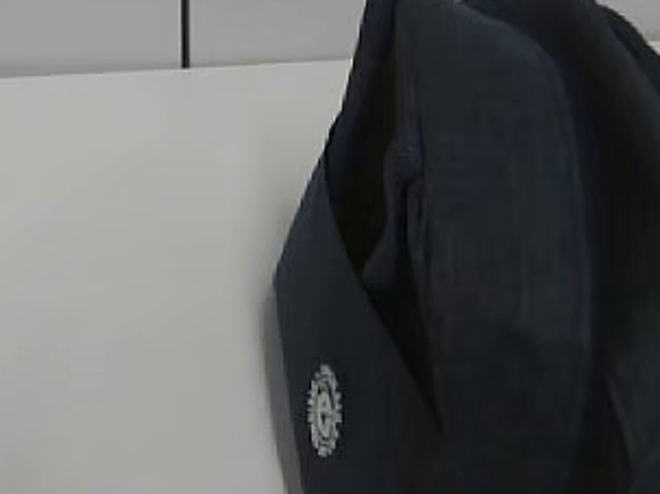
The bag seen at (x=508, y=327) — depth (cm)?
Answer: It's about 32.9 cm away.
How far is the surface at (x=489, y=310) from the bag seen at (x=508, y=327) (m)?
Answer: They're about 0.008 m apart.
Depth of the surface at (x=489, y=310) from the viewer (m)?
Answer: Around 0.328 m.
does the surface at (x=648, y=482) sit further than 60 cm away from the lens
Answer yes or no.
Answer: no
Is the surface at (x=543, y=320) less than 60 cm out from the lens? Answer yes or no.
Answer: yes
